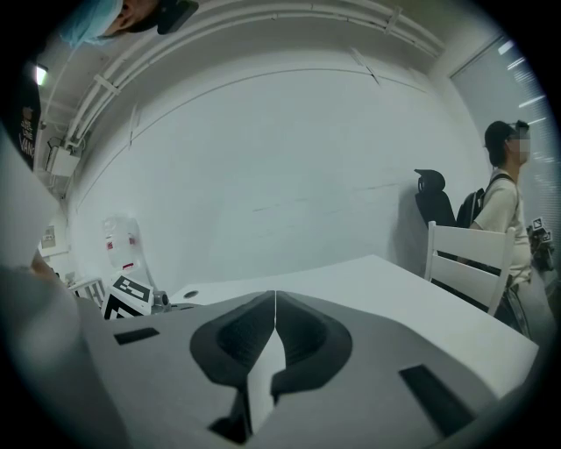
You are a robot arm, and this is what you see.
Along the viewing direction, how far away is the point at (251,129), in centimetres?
73.5 centimetres
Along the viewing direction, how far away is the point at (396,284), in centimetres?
27.2 centimetres
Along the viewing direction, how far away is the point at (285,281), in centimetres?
47.1 centimetres
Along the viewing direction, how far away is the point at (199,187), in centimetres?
77.6 centimetres
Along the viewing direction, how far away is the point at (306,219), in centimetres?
76.1 centimetres
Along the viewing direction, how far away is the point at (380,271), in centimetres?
36.2 centimetres
